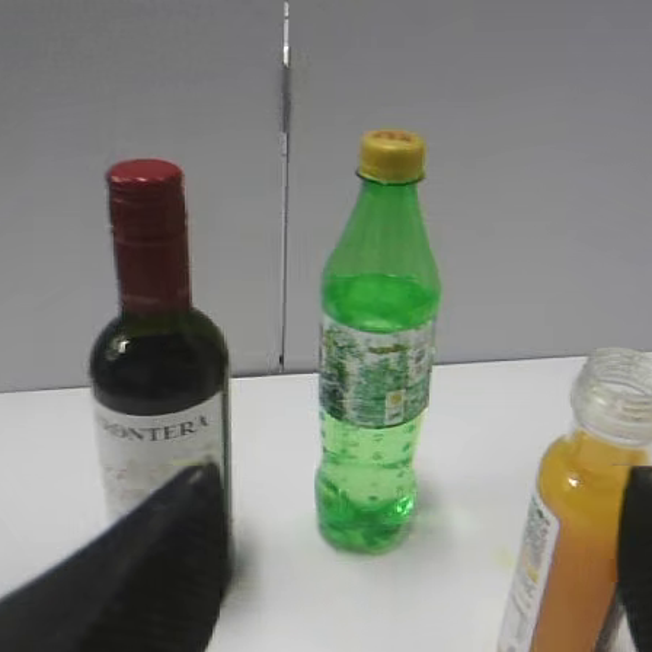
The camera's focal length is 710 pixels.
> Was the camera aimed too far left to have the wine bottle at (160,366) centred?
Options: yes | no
no
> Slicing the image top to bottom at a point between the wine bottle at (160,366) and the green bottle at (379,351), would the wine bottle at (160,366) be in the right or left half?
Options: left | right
left
